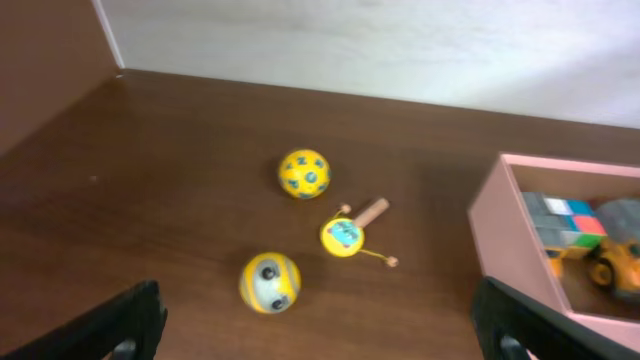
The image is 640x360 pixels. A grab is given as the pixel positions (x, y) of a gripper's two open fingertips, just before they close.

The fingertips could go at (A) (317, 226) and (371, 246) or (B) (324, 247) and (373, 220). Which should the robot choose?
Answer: A

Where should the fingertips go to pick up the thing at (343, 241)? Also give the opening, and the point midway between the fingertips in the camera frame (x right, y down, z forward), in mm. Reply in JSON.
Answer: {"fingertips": [[335, 215], [372, 235]], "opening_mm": 53, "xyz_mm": [43, 57, 411]}

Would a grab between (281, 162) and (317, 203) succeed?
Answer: Yes

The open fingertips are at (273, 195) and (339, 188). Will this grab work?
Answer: No

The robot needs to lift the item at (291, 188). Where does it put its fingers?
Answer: [[272, 179], [335, 174]]

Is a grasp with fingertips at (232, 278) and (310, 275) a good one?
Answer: Yes

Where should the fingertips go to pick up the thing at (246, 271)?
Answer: [[230, 296], [309, 279]]

